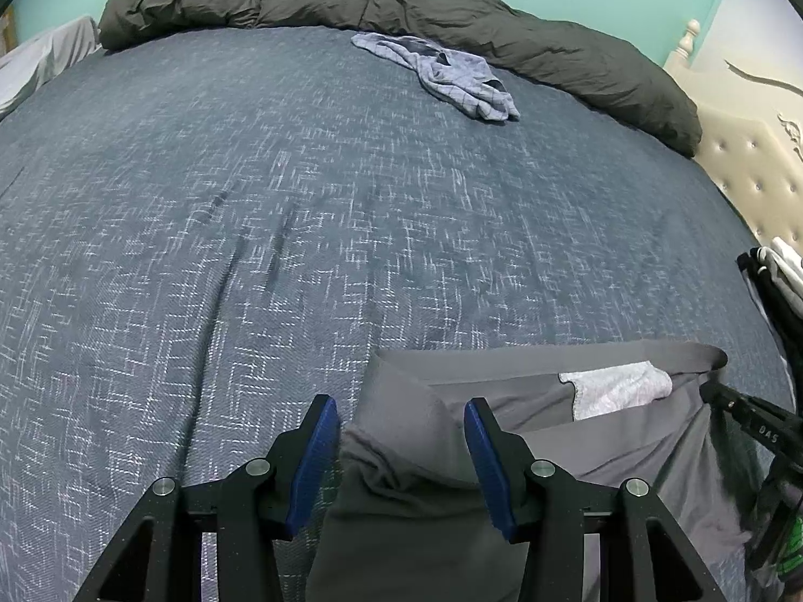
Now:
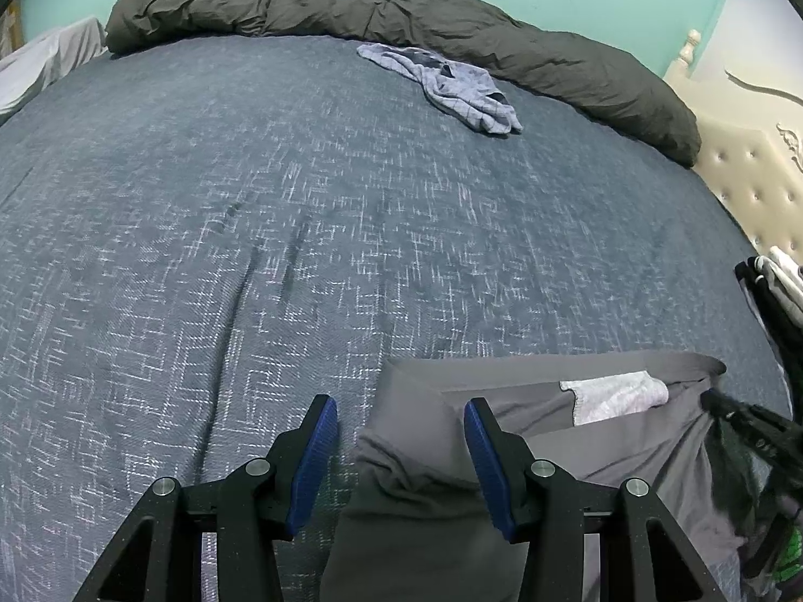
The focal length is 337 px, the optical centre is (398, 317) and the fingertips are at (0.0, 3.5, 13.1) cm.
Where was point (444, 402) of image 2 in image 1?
[433, 395]
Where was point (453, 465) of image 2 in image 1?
[443, 463]
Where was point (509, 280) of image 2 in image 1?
[505, 267]
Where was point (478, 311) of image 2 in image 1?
[472, 300]
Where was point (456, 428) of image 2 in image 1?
[447, 424]
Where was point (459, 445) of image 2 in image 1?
[450, 442]
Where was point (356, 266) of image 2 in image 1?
[344, 254]
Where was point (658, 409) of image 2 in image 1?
[661, 401]
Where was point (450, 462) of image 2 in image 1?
[440, 459]
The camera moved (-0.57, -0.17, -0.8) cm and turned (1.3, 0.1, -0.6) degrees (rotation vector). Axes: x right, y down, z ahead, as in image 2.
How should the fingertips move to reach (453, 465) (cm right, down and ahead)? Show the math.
Match in image 1: (443, 463)
Lens distortion: small
With the camera's turn undone = (443, 463) rotated by (-1.3, -0.1, 0.6) degrees = (441, 473)
Shift in x = 441 - 453 = -12 px
Pixels from centre = 441 - 398 = 43 px
Depth = (focal length · move right - pixels from centre · move ahead) / shift = (337 · (-0.57) - 43 · (-0.8)) / (-12) = (-192.09 - (-34.4)) / (-12) = -157.69 / (-12) = 13.1 cm
Right of the camera ≈ 2.3 cm
Down from the camera ≈ 6.3 cm
Offset = (right, down, depth) - fingertips = (2.3, 6.3, 13.1) - (0.0, 3.5, 13.1) = (2.3, 2.8, 0.0) cm
Between the fingers? no
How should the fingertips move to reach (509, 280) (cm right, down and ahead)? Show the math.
Match in image 1: (505, 267)
Lens distortion: small
With the camera's turn undone = (505, 267) rotated by (-1.3, -0.1, 0.6) degrees = (505, 276)
Shift in x = 505 - 509 = -4 px, too small to triangulate
Depth ≈ 22.6 cm
Right of the camera ≈ 7.8 cm
Down from the camera ≈ -2.6 cm
Offset = (right, down, depth) - fingertips = (7.8, -2.6, 22.6) - (0.0, 3.5, 13.1) = (7.8, -6.1, 9.5) cm
Between the fingers? no
